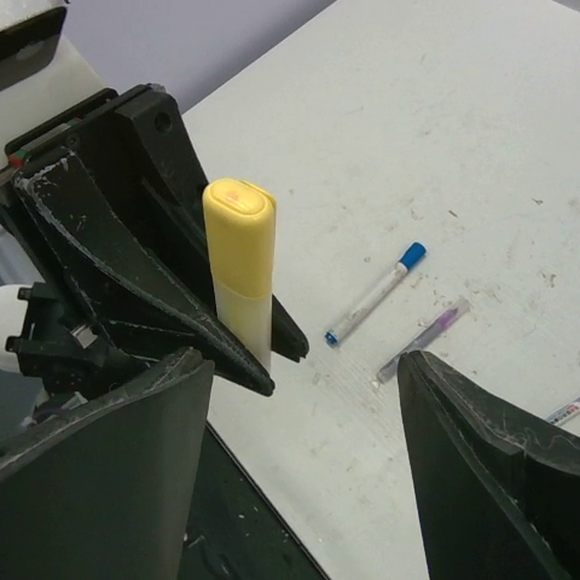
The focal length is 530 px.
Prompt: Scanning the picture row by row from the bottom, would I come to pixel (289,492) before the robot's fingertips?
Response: Yes.

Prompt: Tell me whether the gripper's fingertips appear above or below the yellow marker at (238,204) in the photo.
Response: The gripper's fingertips appear below the yellow marker at (238,204) in the photo.

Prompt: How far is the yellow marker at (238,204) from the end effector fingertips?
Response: It's 4.7 centimeters.

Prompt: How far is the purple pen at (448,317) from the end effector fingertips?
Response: It's 40.6 centimeters.

